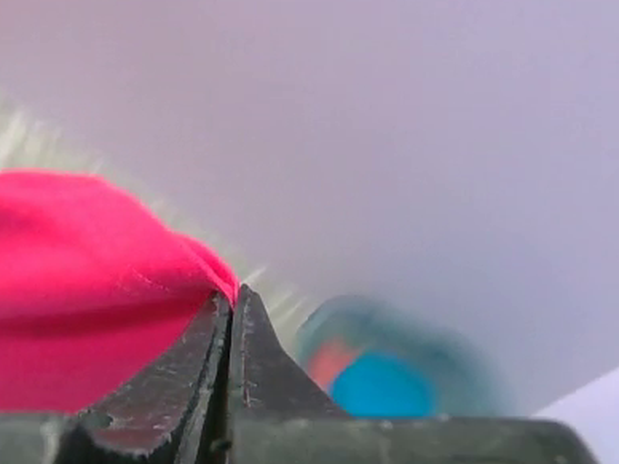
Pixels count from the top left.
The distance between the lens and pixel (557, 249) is 63 cm.
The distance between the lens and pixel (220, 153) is 70 cm.
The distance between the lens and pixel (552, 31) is 51 cm.
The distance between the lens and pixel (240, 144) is 69 cm.
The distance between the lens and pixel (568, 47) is 51 cm.
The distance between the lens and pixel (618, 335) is 66 cm.
